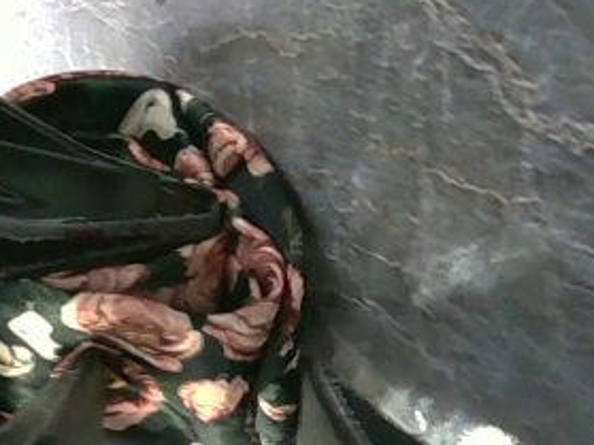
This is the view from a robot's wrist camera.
which is deeper pixel (60, 352) or pixel (162, 118)
Use a full sentence.
=> In this photo, of pixel (60, 352) and pixel (162, 118), the more distant one is pixel (162, 118).
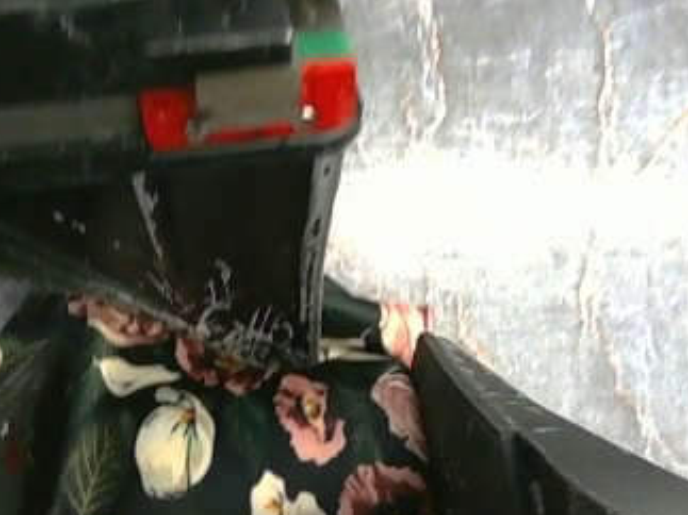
which is deeper pixel (344, 492) or pixel (28, 316)
Use a full sentence.
=> In this photo, of pixel (344, 492) and pixel (28, 316), the more distant one is pixel (28, 316).
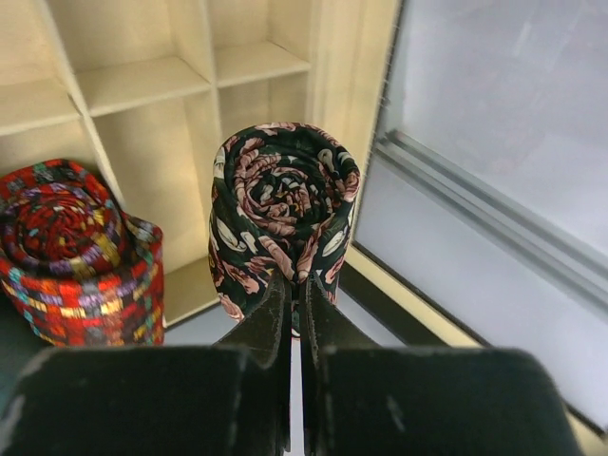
which is deeper pixel (196, 23) or pixel (415, 278)
Use a full sentence.
=> In this photo, of pixel (196, 23) and pixel (415, 278), the more distant one is pixel (415, 278).
